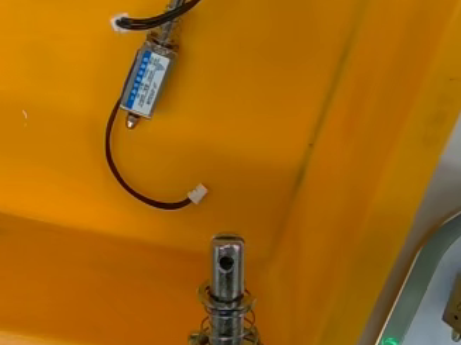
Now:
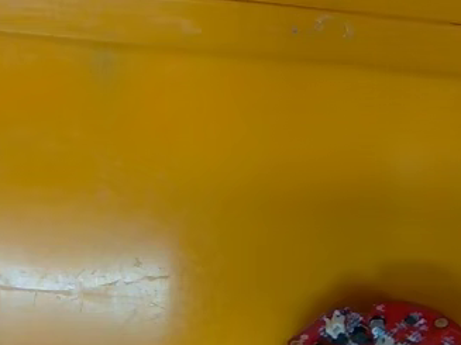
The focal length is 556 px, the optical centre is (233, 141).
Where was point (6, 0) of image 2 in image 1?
out of view
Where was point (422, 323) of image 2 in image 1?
out of view
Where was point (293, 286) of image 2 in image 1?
out of view
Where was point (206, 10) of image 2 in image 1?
out of view
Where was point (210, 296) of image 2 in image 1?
out of view
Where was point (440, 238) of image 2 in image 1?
out of view
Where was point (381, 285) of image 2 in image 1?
out of view
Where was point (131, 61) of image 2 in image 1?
out of view
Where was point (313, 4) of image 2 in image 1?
out of view
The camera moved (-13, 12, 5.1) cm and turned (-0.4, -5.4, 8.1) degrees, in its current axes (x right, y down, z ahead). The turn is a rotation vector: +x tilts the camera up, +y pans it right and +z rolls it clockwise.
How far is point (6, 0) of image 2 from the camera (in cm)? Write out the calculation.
In image 1: out of view, so can't triangulate
Depth ≈ 14.9 cm
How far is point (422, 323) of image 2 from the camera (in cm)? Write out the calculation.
In image 1: out of view, so can't triangulate
Depth ≈ 25.8 cm
